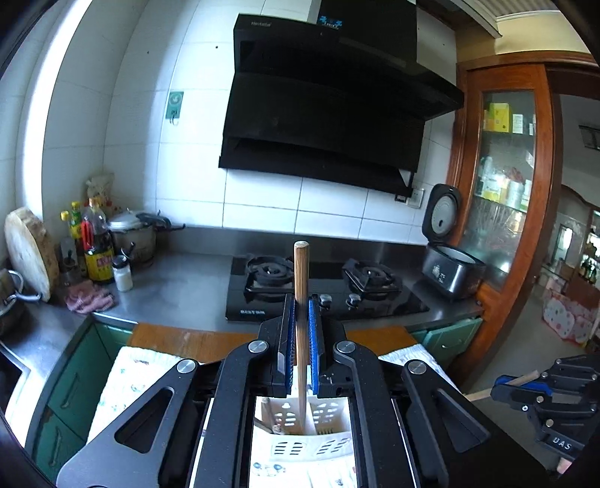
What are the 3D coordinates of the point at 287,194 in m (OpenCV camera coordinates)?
(-0.065, -0.212, 0.996)

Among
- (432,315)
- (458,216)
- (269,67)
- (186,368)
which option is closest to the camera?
(186,368)

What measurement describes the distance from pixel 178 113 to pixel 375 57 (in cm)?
79.5

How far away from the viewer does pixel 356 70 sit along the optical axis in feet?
2.087

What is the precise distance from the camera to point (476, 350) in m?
0.820

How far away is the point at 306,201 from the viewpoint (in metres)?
1.023

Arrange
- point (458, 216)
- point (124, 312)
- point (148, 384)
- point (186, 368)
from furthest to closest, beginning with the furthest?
point (458, 216) → point (124, 312) → point (148, 384) → point (186, 368)

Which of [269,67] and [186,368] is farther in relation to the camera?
[269,67]

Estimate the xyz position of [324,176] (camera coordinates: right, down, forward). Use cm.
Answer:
(9.3, -27.8, 94.0)

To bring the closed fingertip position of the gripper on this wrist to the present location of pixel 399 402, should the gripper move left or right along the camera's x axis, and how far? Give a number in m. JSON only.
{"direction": "right", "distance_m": 0.033}

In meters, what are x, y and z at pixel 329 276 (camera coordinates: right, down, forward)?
(0.113, 0.139, 0.960)

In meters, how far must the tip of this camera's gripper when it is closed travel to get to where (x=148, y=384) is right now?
0.435

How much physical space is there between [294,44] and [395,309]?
3.192 feet

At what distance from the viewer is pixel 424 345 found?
72.8cm

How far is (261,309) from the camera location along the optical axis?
2.226ft

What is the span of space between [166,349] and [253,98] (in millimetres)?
859

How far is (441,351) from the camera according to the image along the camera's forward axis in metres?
0.769

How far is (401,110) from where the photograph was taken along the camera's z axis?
0.859 metres

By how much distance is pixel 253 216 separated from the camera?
999 millimetres

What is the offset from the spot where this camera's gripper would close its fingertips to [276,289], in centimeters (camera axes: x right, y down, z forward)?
(-8.7, 12.3, 64.3)

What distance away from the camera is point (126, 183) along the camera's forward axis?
2.644ft

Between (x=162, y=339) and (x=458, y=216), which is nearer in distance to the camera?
(x=162, y=339)

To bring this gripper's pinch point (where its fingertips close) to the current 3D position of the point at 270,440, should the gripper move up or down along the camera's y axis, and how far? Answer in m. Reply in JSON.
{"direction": "down", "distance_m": 0.205}

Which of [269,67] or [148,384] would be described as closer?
[148,384]

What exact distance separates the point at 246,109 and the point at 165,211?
562 millimetres

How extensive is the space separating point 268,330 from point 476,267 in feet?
3.509

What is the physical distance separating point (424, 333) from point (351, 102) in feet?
3.113
